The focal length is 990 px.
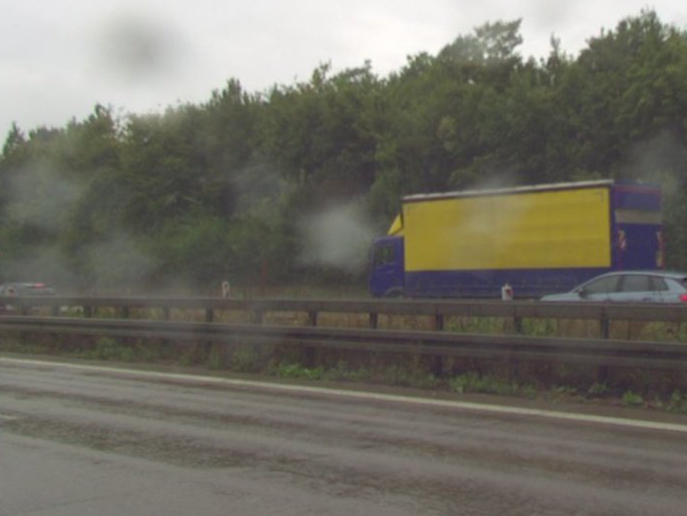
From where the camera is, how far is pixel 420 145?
53.7 meters

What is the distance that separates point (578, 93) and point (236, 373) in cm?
3347

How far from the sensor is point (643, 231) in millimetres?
24504

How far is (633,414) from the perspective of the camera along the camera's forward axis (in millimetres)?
10691

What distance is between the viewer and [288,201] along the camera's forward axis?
53.8 metres

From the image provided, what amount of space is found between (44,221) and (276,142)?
25.2 metres

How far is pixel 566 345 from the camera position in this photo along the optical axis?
1179 cm

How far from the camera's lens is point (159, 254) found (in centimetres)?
6103

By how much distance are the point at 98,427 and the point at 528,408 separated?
15.9 feet

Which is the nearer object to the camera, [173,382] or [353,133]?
[173,382]

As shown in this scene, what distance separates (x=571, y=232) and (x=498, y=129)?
1954 centimetres

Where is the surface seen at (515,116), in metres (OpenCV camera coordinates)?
(7.82, -6.22, 44.43)

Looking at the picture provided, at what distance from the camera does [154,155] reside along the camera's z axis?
65.1 m

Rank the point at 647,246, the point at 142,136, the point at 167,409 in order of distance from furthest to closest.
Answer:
the point at 142,136 → the point at 647,246 → the point at 167,409

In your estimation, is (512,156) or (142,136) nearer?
(512,156)

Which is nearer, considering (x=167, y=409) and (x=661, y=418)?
(x=661, y=418)

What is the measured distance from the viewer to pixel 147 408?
12.2 meters

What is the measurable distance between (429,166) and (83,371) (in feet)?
109

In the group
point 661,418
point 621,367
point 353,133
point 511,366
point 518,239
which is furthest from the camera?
point 353,133

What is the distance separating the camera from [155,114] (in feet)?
228

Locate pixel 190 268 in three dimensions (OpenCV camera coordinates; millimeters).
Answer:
(-8598, 614, 57768)

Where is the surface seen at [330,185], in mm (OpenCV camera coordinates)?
(-627, -3795, 53765)

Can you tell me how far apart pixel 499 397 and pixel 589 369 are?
1.19 metres
